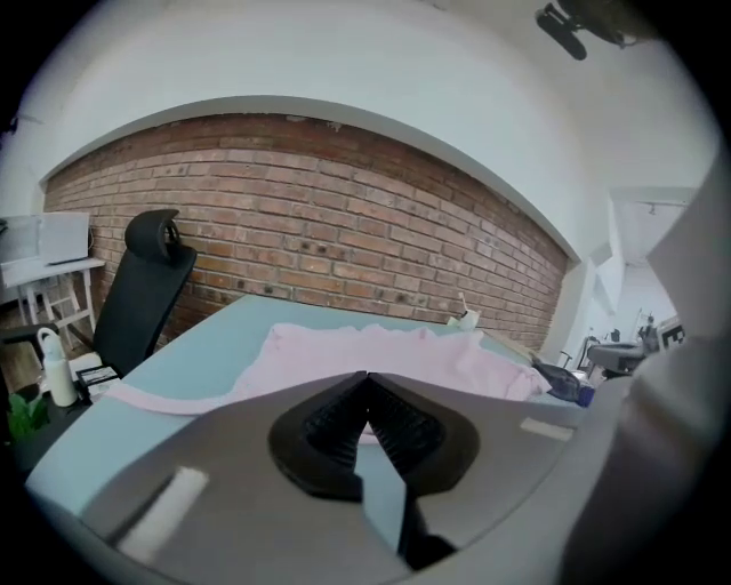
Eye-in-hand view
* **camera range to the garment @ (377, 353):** 355 mm
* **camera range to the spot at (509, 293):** 816 mm
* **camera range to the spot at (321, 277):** 606 mm
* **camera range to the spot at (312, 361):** 288 mm
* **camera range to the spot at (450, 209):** 643 mm
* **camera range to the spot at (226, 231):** 504 mm
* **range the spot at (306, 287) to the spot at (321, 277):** 66 mm
